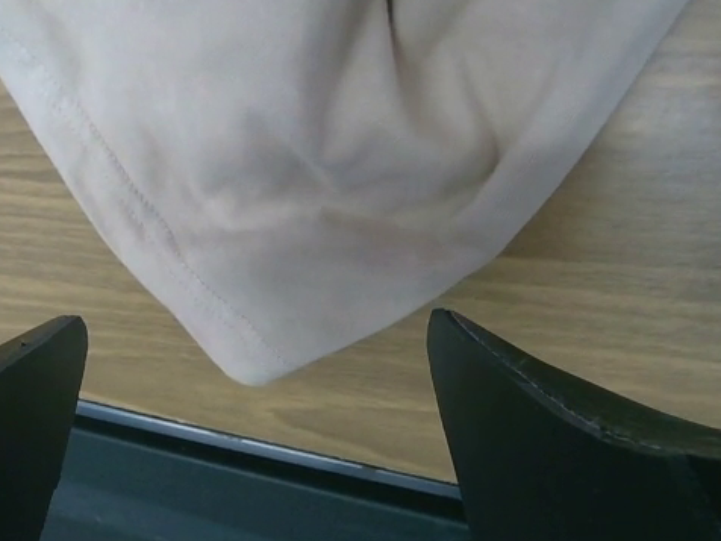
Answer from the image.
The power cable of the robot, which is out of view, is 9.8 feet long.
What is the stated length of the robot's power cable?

9.8 feet

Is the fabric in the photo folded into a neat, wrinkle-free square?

No, it is creased.

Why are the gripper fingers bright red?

The gripper fingers are not bright red; they are dark, nearly black.

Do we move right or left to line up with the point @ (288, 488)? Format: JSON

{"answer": "right"}

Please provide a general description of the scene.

A pale, creased piece of fabric with a stitched hem lies on a wood-grain surface, with one corner pointing toward the bottom of the view. Two dark gripper fingers extend into the frame from the lower left and lower right. Along the bottom, the surface ends at a thin edge strip, beyond which a dark bluish-green area is visible.

